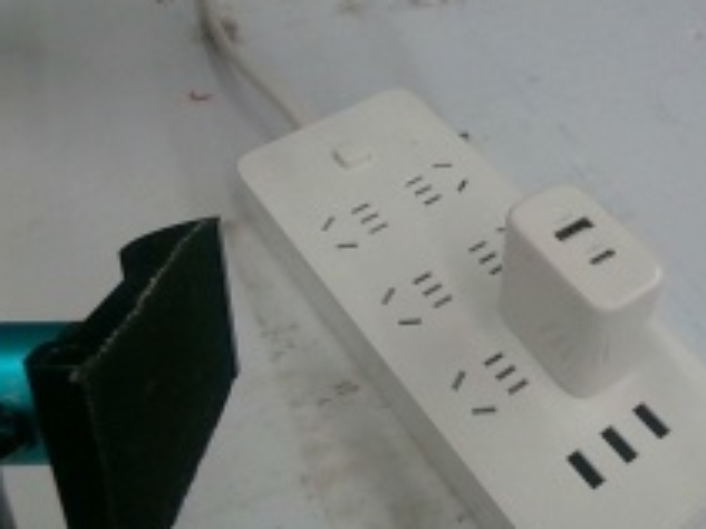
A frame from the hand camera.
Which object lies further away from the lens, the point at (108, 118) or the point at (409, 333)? The point at (108, 118)
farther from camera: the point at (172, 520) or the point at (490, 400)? The point at (490, 400)
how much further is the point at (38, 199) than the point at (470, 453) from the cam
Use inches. 5.1 inches
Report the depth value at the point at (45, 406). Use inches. 3.0 inches
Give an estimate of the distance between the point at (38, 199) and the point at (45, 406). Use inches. 11.7 inches
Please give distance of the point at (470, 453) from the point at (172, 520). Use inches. 5.6 inches
